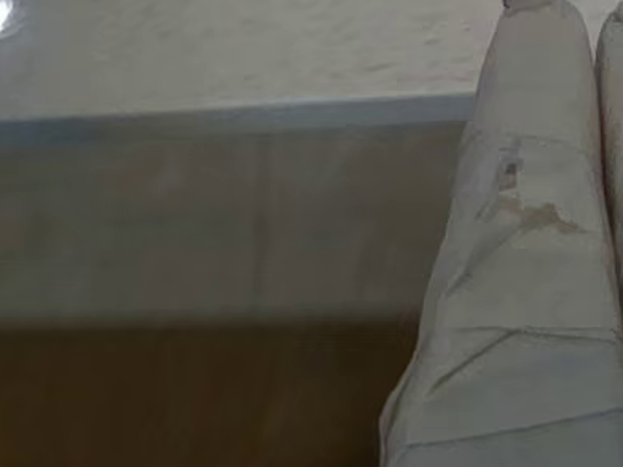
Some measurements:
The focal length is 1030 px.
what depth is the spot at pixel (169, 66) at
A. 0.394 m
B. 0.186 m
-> A
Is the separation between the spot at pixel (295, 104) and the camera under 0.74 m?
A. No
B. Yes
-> B
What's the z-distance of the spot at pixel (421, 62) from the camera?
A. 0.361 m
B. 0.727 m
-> A
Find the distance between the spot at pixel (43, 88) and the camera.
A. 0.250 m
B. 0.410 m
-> B
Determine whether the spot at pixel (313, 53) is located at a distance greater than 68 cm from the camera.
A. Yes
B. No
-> B
